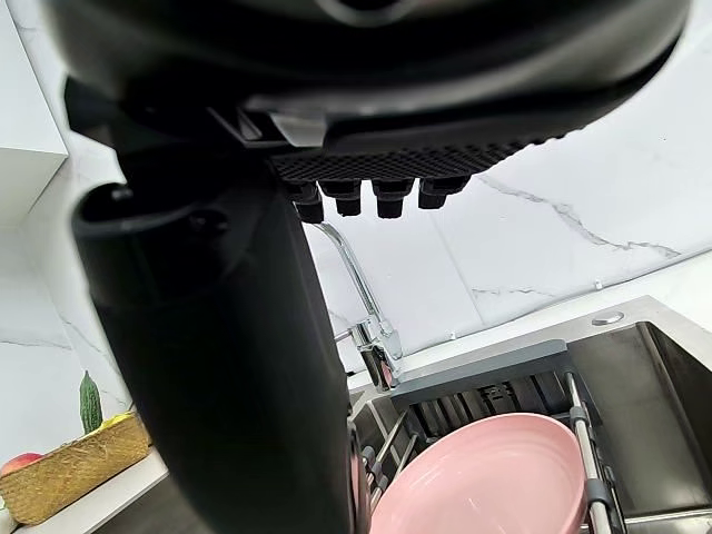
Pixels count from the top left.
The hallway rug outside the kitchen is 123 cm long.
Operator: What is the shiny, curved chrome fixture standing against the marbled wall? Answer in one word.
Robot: Faucet
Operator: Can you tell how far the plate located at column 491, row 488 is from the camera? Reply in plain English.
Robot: 25.7 cm.
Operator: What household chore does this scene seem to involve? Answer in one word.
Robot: Dishwashing
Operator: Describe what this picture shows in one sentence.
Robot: A black robotic gripper is seen close up above a kitchen sink, where a pink plate sits in a drying rack near a chrome faucet, with a woven basket of produce off to the left.
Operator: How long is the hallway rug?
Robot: The hallway rug is 123 cm long.
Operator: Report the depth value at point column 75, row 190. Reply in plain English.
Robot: The camera is 85.2 cm from point column 75, row 190.
